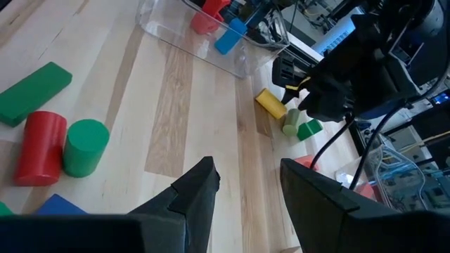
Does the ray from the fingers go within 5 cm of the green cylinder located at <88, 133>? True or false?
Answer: false
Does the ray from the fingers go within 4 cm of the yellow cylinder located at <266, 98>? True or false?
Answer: false
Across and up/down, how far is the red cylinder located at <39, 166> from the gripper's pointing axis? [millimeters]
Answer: 161 mm left, 37 mm down
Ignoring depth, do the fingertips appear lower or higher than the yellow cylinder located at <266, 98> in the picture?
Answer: lower
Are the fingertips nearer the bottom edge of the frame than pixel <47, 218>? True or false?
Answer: false
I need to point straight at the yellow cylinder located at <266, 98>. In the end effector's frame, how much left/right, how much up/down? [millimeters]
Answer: 58 mm right, 47 mm down
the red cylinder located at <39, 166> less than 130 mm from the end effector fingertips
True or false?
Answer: false
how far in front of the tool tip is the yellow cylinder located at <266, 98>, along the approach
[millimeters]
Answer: 331 mm
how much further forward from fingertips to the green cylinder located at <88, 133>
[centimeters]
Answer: 7.2 cm
